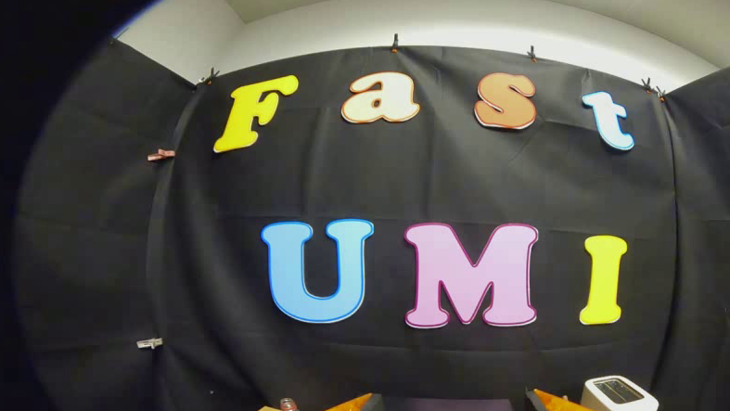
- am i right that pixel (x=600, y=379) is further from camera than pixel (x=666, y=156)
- No.
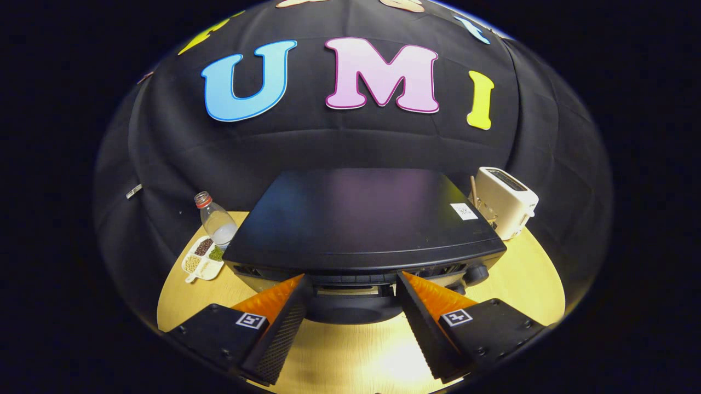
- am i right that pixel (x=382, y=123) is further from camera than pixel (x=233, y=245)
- Yes.
